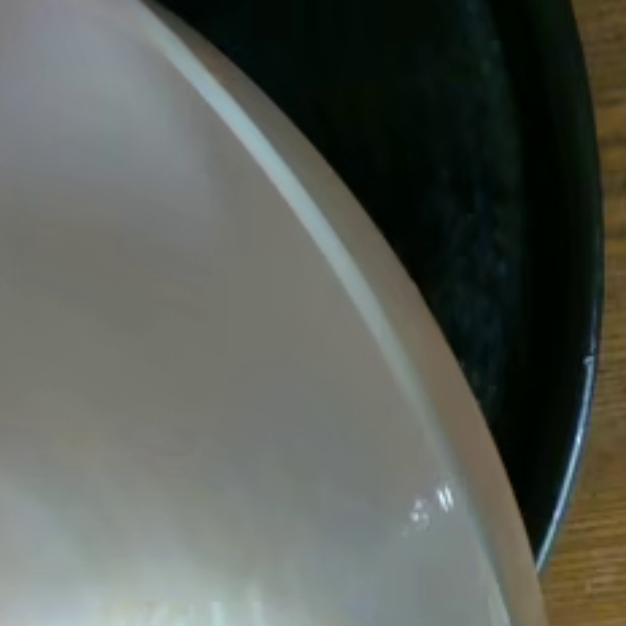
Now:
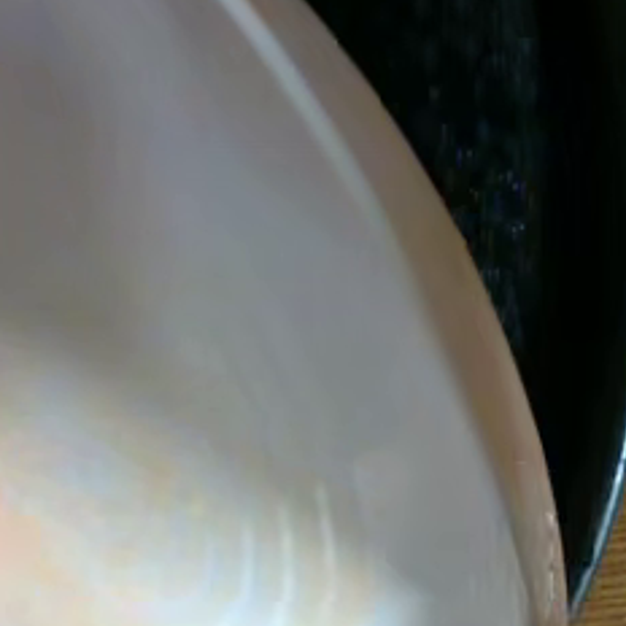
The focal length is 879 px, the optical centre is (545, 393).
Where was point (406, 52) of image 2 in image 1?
[425, 145]
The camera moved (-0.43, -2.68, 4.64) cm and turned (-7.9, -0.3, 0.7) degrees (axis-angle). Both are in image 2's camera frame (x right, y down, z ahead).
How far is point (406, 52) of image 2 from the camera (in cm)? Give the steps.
In image 1: (425, 145)
Lens distortion: small
Without the rotation = (425, 145) rotated by (7.9, 0.3, -0.7) degrees = (420, 10)
Shift in y = 10 - 52 = -42 px
Pixels from centre = 10 - 393 = -383 px
Depth = (focal length * move down - pixels from centre * move ahead) / shift = (879 * (-2.68) - (-383) * 4.64) / (-42) = (-2355.72 - (-1777.12)) / (-42) = -578.6 / (-42) = 13.8 cm
